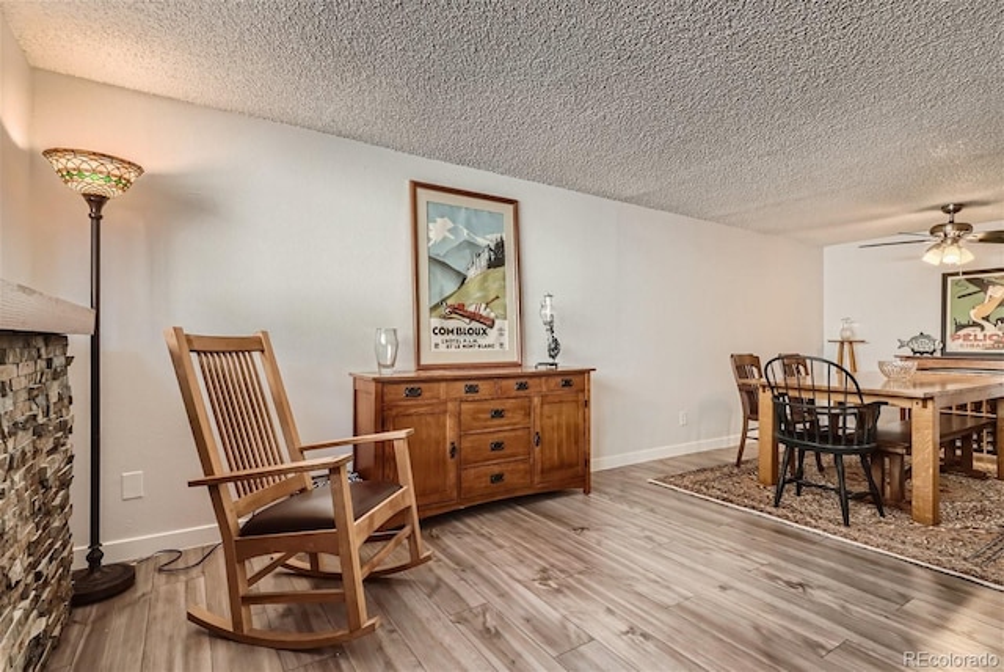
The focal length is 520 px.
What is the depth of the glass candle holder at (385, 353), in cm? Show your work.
Edges: (385, 327), (385, 373)
Physical size: about 25.0 cm
Size in pixels = 373 - 327 = 46 px
Depth = focal length * physical size / size in pixels = 520 * 25.0 / 46 = 282.6 cm
